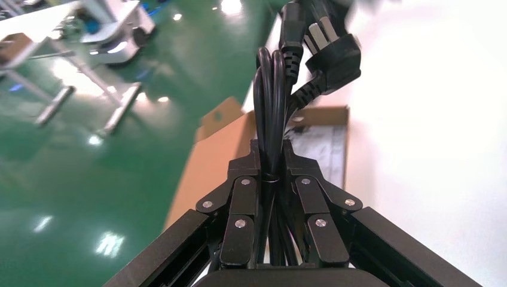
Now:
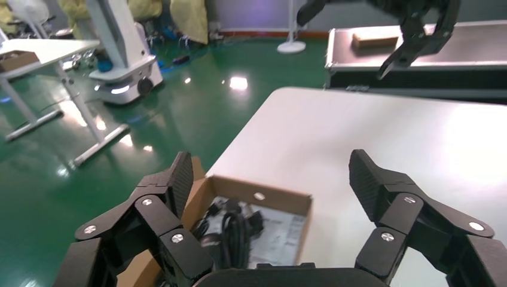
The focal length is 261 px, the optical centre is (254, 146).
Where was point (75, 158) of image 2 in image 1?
[104, 126]
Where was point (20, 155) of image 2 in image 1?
[56, 136]
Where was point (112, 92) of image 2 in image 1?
[111, 52]
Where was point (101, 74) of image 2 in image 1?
[93, 36]
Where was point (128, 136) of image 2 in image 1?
[143, 93]
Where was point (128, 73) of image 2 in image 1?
[118, 27]
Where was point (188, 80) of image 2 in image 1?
[178, 17]
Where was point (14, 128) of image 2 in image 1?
[38, 113]
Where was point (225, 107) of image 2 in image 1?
[226, 37]
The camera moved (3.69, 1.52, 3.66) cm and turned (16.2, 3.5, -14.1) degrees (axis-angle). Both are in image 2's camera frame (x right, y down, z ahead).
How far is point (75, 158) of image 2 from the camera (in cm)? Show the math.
Match in image 1: (104, 126)
Lens distortion: small
Corrected for the turn = (104, 126) rotated by (-16.2, -3.5, 14.1) degrees = (83, 161)
Disparity in x = 83 − 75 = 8 px, too small to triangulate
Estimated depth ≈ 176.9 cm
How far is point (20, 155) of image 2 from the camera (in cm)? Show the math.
Match in image 1: (56, 136)
Lens distortion: small
Corrected for the turn = (56, 136) rotated by (-16.2, -3.5, 14.1) degrees = (29, 158)
Disparity in x = 29 − 20 = 9 px, too small to triangulate
Estimated depth ≈ 181.8 cm
